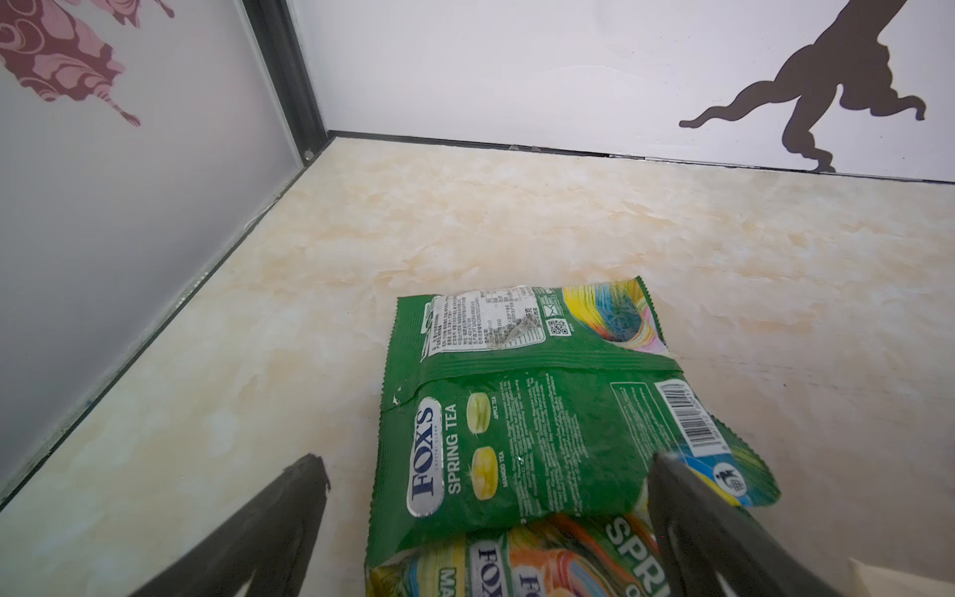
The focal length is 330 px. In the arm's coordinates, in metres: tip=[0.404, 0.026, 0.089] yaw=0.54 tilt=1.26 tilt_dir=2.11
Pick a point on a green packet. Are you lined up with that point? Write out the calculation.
Green packet: pixel (527, 439)
Spot straight below the gripper: (478, 518)
Offset right in the picture ≈ 0.020 m
Offset up in the picture ≈ 0.026 m
Picture right, in the arm's axes = (cos(yaw), sin(yaw)) = (cos(0.54), sin(0.54)) = (0.858, 0.514)
Picture up, in the arm's axes = (-sin(yaw), cos(yaw)) = (-0.514, 0.858)
Move = offset right × picture right + offset up × picture up = 0.020 × (0.858, 0.514) + 0.026 × (-0.514, 0.858) = (0.004, 0.033) m
New position = tip + move = (0.404, 0.026) + (0.004, 0.033) = (0.408, 0.059) m
Length of the move = √(0.004² + 0.033²) = 0.033 m
Lined up (within 0.02 m)? 0.033 ≥ 0.02, so no
